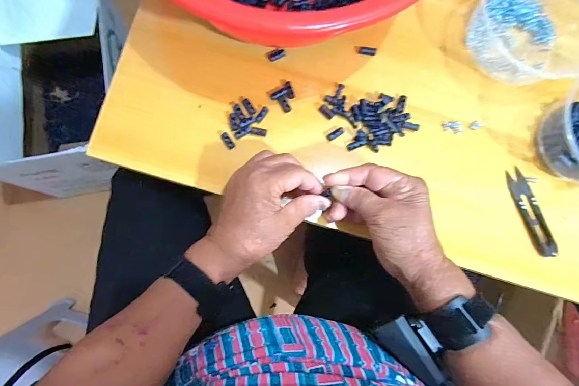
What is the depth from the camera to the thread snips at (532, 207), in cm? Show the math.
Opposite edges: (514, 167), (554, 257)
True span across the view ≈ 11.0 cm
Apparent span = √((554 - 514)² + (257 - 167)²) = 98 px
Focal length ≈ 320 px
Distance = focal length × true span / apparent span = 320 × 11.0 / 98 = 35.9 cm
